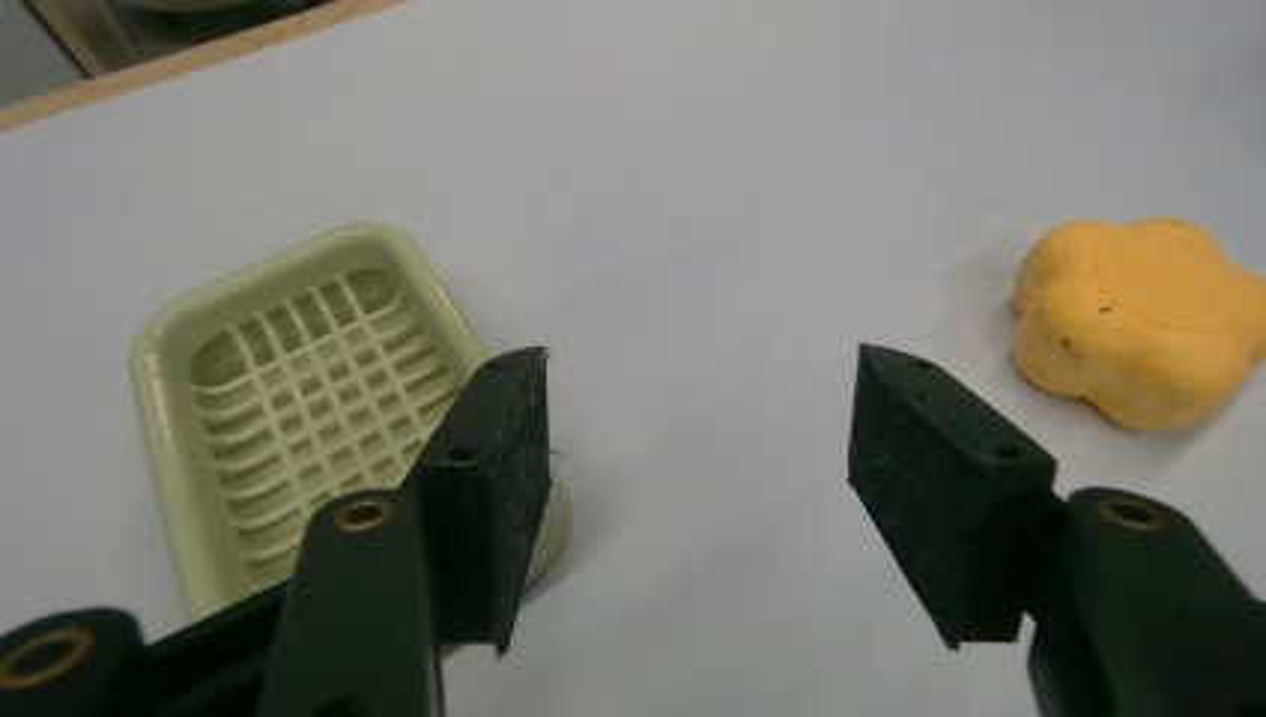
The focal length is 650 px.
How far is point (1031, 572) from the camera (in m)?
0.07
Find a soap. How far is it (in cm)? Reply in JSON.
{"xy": [1139, 318], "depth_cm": 16.9}
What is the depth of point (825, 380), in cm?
20.2
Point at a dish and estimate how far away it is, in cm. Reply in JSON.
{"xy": [282, 404], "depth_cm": 19.0}
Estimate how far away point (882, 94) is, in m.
0.28
